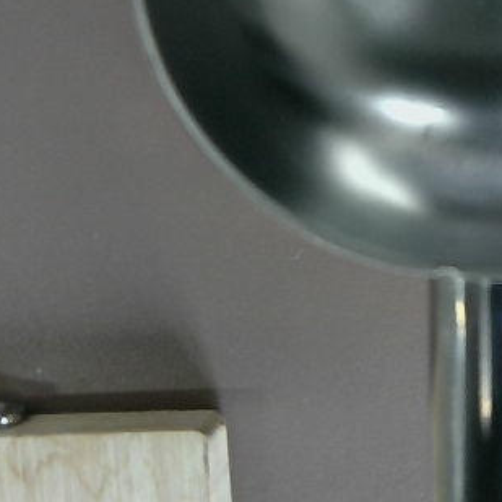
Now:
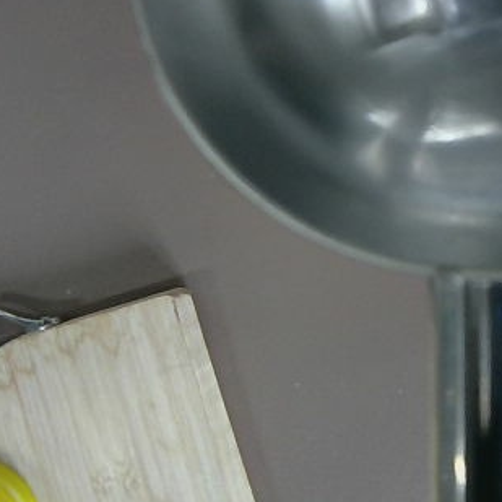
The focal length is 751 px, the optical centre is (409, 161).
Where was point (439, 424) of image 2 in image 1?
on the gripper
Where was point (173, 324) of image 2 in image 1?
[197, 474]
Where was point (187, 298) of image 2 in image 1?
[222, 434]
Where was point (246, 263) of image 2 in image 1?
[318, 397]
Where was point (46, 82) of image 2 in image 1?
[74, 54]
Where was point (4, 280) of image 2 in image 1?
out of view
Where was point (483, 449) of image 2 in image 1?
on the gripper
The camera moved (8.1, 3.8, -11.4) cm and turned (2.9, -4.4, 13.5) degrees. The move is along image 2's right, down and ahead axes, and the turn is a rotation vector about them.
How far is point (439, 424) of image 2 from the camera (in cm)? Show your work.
In image 1: it moves with the camera, so can't triangulate
Depth by eye ≈ 7.8 cm
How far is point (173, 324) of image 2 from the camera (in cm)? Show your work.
In image 1: (197, 474)
Lens distortion: small
Without the rotation = (197, 474) rotated by (-2.9, 4.4, -13.5) degrees = (337, 549)
Disparity in y = 549 − 324 = 225 px
Pixels from centre = 549 − 161 = 388 px
Depth = (focal length × move down − pixels from centre × move ahead) ÷ disparity = (751 × 3.8 − 388 × (-11.4)) ÷ 225 = (2853.8 − (-4423.2)) ÷ 225 = 7277 ÷ 225 = 32.3 cm
